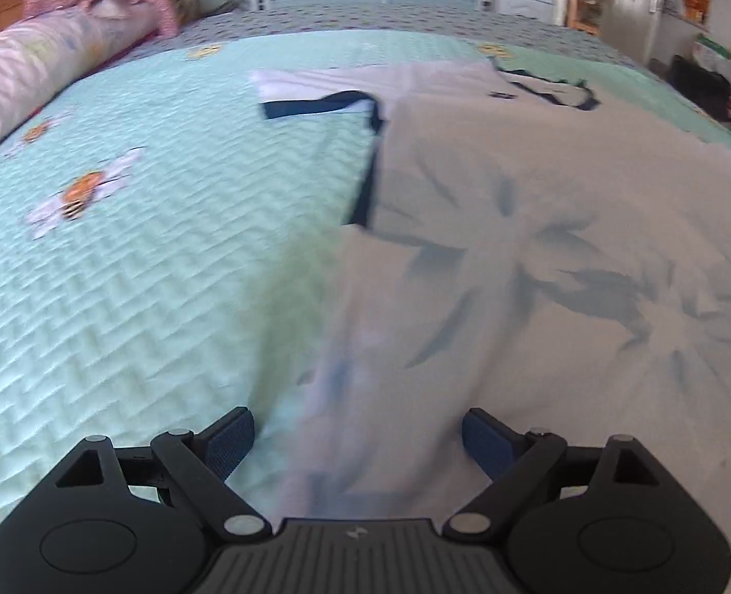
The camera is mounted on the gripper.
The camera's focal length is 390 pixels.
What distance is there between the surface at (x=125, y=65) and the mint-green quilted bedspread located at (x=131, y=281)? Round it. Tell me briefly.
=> About 84 centimetres.
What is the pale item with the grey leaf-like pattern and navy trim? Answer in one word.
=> Shirt
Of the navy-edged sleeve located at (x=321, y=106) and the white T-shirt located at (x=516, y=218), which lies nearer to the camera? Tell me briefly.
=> the white T-shirt
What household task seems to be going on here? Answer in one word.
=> Folding
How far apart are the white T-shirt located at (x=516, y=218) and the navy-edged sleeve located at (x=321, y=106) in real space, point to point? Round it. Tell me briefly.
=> Straight line: 23 centimetres.
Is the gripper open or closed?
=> The gripper is open.
